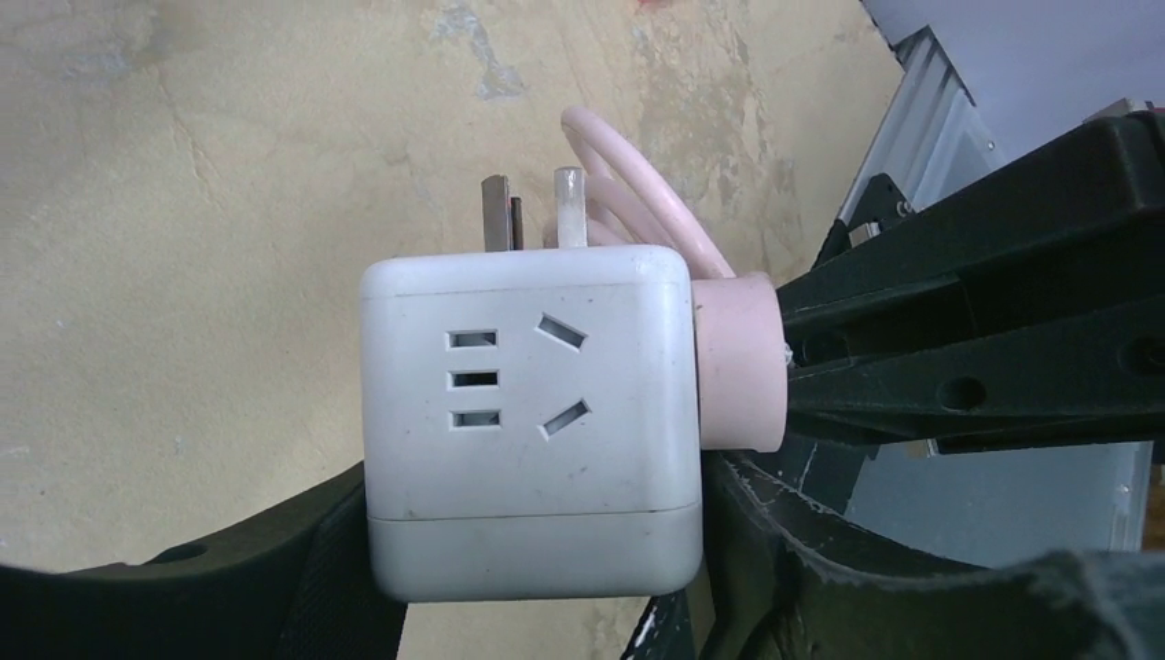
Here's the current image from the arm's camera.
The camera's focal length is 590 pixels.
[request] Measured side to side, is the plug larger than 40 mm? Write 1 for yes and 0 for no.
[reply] 1
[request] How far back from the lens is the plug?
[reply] 97 mm.
